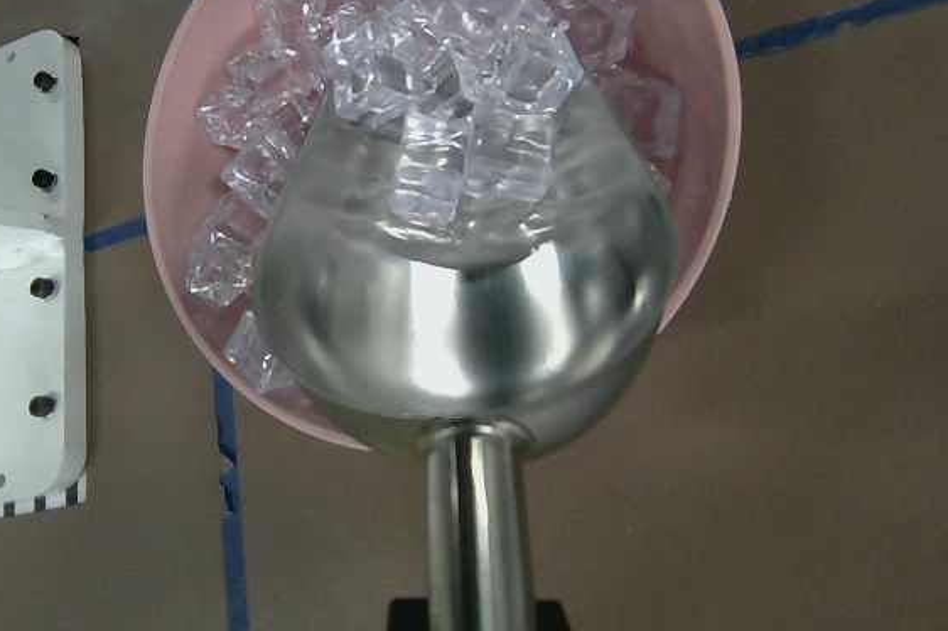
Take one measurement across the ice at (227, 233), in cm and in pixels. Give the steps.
Actual span ≈ 4.2 cm
Edges: (213, 301), (236, 197)
Span in the image = √((236 − 213)² + (301 − 197)²) = 107 px
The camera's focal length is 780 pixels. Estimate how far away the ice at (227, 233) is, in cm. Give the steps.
Depth = focal length × actual span / span in the image = 780 × 4.2 / 107 = 30.6 cm
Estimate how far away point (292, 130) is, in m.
0.299
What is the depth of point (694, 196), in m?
0.244
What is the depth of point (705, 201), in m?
0.237
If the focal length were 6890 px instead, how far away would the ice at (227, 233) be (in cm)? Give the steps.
Depth = focal length × actual span / span in the image = 6890 × 4.2 / 107 = 270.4 cm
